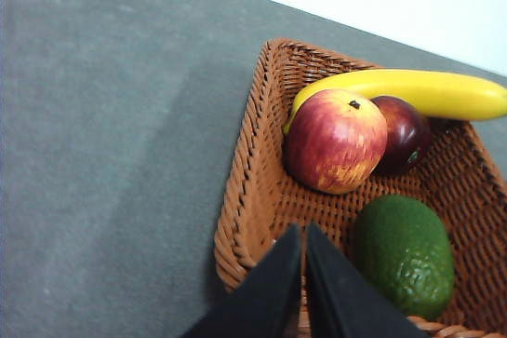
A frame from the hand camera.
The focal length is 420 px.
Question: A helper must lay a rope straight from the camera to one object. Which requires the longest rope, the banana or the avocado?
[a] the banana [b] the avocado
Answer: [a] the banana

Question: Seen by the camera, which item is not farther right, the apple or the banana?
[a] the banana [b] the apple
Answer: [b] the apple

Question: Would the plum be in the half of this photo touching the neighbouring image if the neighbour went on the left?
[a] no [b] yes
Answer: [a] no

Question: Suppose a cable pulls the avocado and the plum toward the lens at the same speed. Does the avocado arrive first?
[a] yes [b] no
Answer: [a] yes

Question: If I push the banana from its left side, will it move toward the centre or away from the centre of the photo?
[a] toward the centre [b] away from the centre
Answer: [b] away from the centre

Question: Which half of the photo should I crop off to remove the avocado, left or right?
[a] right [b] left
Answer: [a] right

